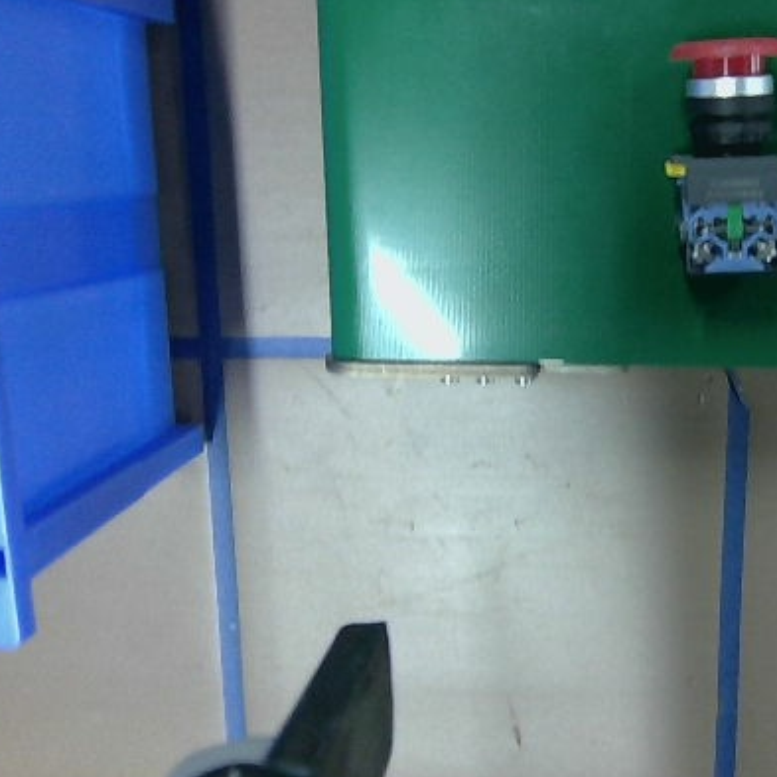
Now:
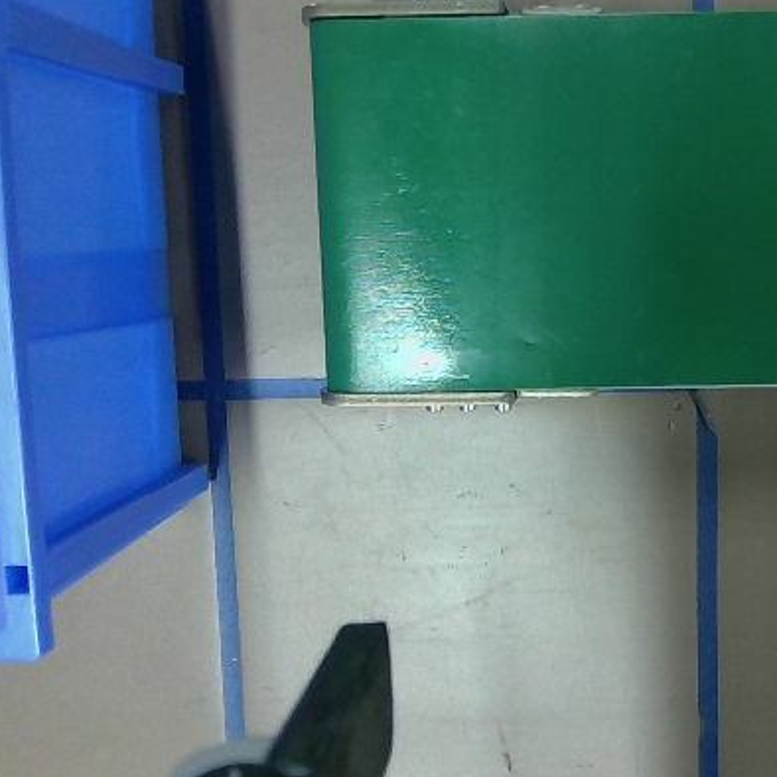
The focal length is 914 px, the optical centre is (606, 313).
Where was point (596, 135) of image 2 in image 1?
[634, 82]
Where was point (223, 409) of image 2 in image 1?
[220, 368]
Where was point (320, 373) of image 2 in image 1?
[324, 334]
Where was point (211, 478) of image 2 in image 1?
[208, 439]
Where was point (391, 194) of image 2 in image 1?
[403, 140]
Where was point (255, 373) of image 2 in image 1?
[254, 331]
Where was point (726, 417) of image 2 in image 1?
[760, 389]
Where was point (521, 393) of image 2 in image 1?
[543, 366]
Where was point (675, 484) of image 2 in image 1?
[702, 459]
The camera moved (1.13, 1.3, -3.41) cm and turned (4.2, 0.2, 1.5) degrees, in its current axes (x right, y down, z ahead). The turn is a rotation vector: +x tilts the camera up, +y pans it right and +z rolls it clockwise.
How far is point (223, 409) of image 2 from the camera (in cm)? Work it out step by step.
Match in image 1: (220, 368)
Lens distortion: small
With the camera's turn undone = (220, 368) rotated by (-4.2, -0.2, -1.5) degrees = (216, 446)
Disparity in y = 446 - 409 = 37 px
Pixels from centre = 446 - 313 = 133 px
Depth = (focal length · move down - pixels from centre · move ahead) / disparity = (914 · 1.3 - 133 · (-3.41)) / 37 = (1188.2 - (-453.53)) / 37 = 1641.73 / 37 = 44.4 cm
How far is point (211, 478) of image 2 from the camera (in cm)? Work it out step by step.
Match in image 1: (208, 439)
Lens distortion: small
With the camera's turn undone = (208, 439) rotated by (-4.2, -0.2, -1.5) degrees = (203, 519)
Disparity in y = 519 - 478 = 41 px
Pixels from centre = 519 - 313 = 206 px
Depth = (focal length · move down - pixels from centre · move ahead) / disparity = (914 · 1.3 - 206 · (-3.41)) / 41 = (1188.2 - (-702.46)) / 41 = 1890.66 / 41 = 46.1 cm
